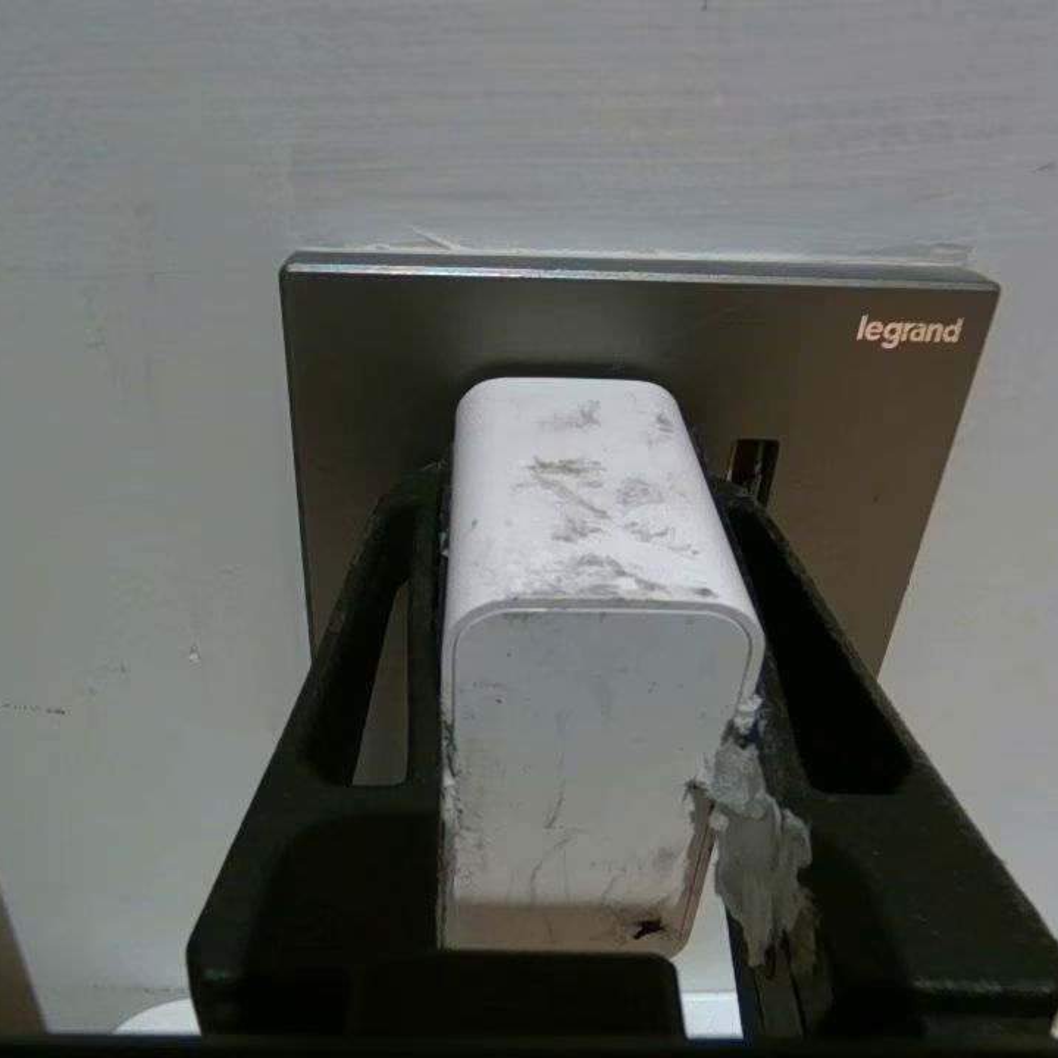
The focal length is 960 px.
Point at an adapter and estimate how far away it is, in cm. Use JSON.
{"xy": [594, 616], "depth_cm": 8.6}
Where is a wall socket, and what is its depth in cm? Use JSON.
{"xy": [638, 338], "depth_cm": 11.7}
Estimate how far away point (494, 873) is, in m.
0.10
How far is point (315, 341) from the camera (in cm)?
11.7
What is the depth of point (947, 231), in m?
0.12
